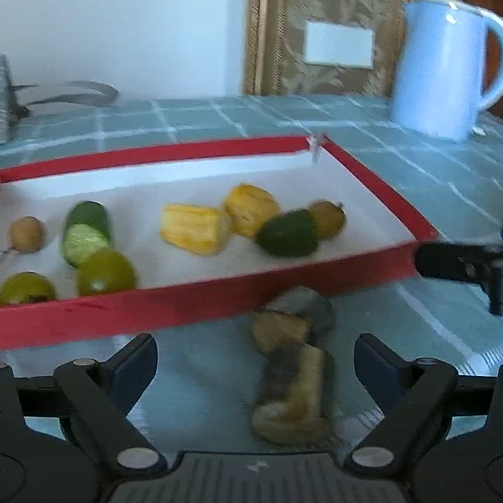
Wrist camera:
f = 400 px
With y measured upward from the image's bottom edge, which of the yellow chunk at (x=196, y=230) or the light blue kettle comes first when sorting by y descending?
the light blue kettle

Approaching the yellow chunk to sweep it apart from the light blue kettle: come at it from the left or right, in camera terms?
right

A card covers exactly one half of the image, right or left. Which half must it be if the light blue kettle is hidden?
right

Compared with the spot now at the image centre, does the red-rimmed box at (x=131, y=182) slip out of the picture earlier or later when the camera turns right?
earlier

Would rotating the camera to the right push the red-rimmed box at (x=131, y=182) further from the centre of view?
yes

